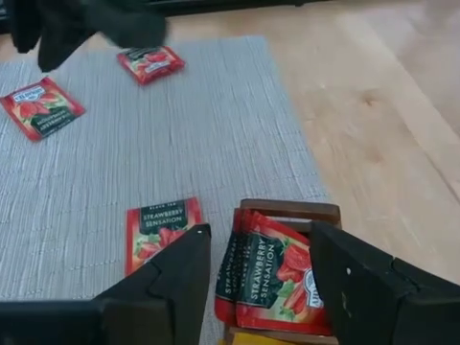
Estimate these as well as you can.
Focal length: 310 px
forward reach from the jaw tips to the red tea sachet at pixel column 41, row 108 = 252 mm.
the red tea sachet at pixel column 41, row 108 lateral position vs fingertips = Left 220 mm.
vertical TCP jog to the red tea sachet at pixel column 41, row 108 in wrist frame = Up 8 mm.
